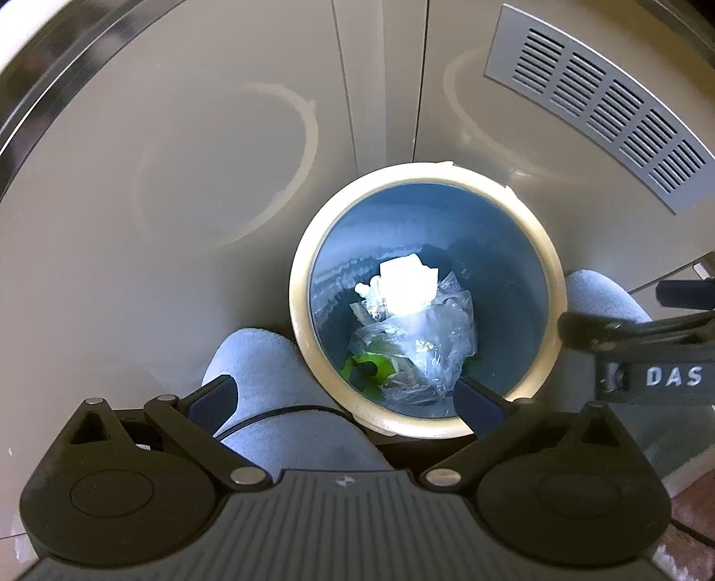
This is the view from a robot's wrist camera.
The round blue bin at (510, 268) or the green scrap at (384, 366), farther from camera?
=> green scrap
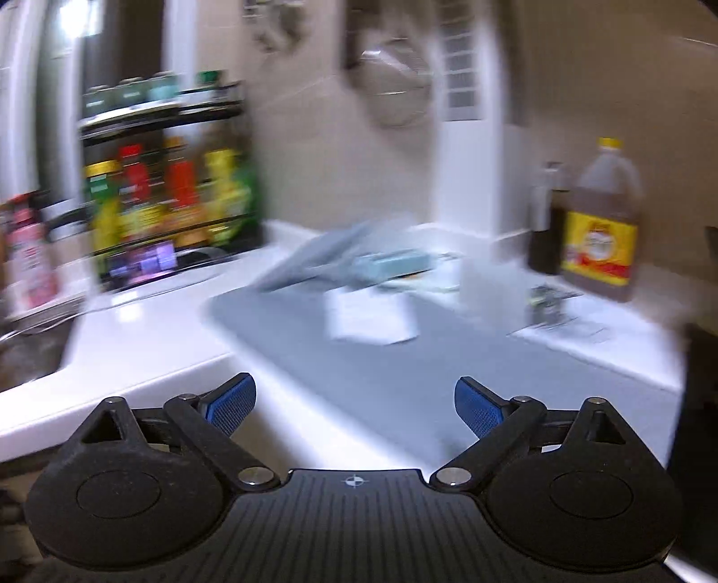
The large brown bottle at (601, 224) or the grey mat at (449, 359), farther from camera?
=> large brown bottle
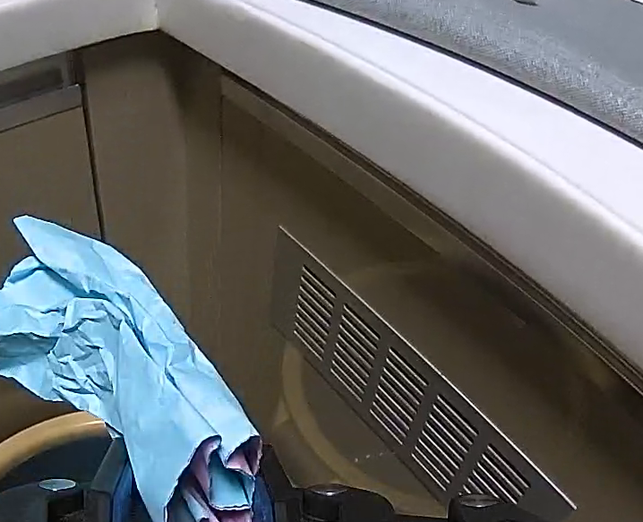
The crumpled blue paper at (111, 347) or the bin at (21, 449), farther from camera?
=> bin
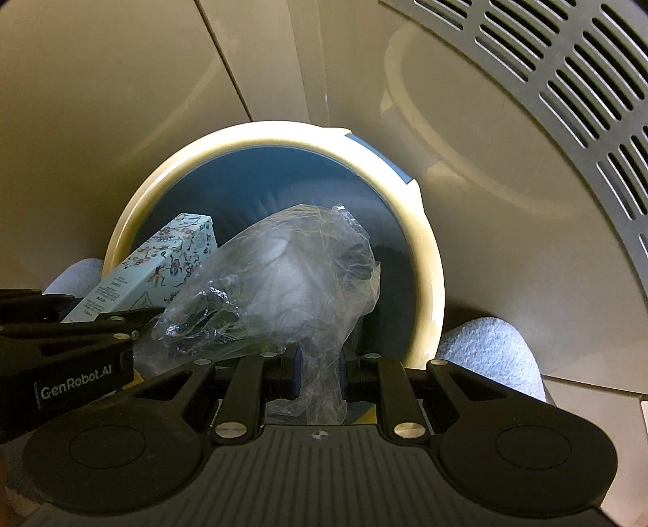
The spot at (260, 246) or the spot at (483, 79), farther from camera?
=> spot at (260, 246)
